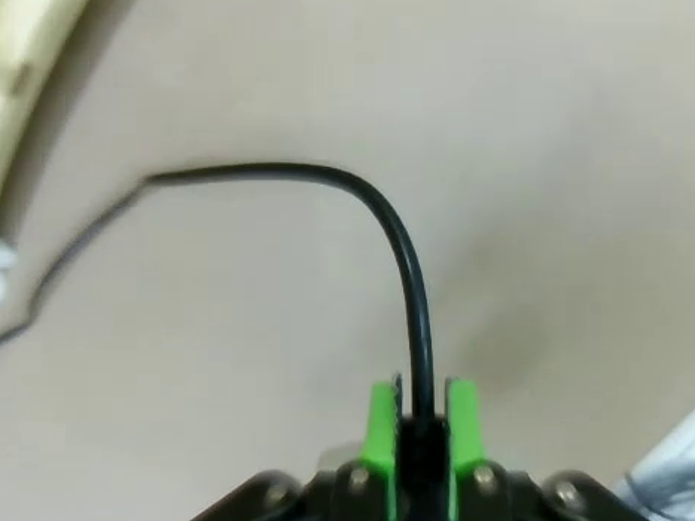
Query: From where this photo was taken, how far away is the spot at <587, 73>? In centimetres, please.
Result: It's roughly 22.9 cm from the lens.
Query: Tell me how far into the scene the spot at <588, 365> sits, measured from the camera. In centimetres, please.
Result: The camera is 25.6 cm from the spot at <588, 365>.
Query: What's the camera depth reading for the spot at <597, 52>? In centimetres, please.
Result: Roughly 22.5 cm from the viewpoint.
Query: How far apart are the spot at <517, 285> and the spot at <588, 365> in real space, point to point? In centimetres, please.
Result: Straight line: 5.9 cm.
